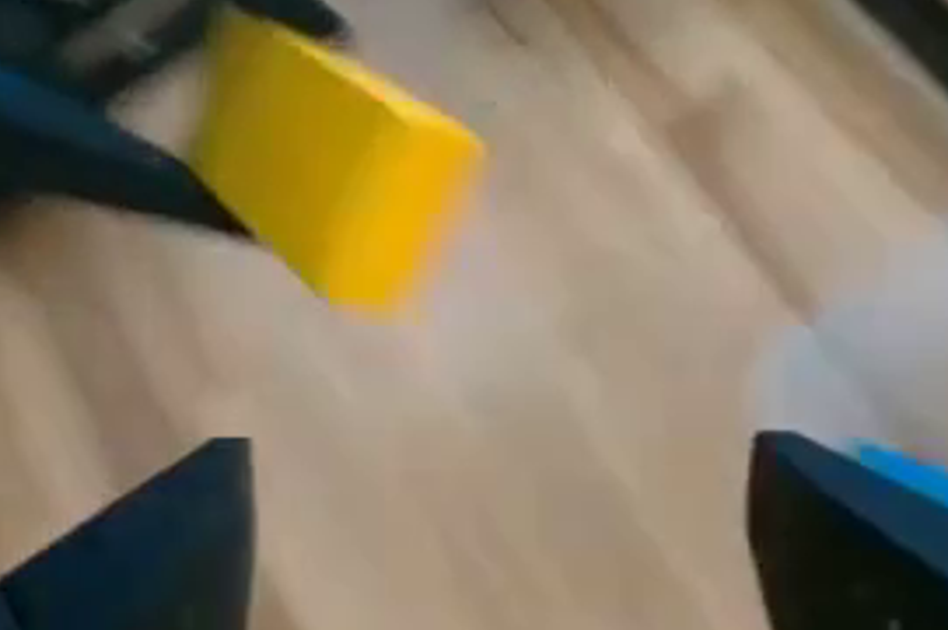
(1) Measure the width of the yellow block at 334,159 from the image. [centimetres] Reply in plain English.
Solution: The real width of the yellow block at 334,159 is roughly 3.1 cm.
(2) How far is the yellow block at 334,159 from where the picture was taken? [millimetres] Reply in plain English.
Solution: The estimated depth of the yellow block at 334,159 from the camera is 166 mm.
